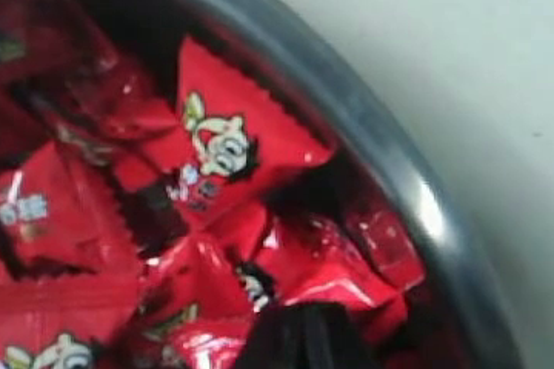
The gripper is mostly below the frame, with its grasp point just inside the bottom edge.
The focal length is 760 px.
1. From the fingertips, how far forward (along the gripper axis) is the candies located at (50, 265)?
2.1 centimeters
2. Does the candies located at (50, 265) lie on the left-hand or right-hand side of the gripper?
left
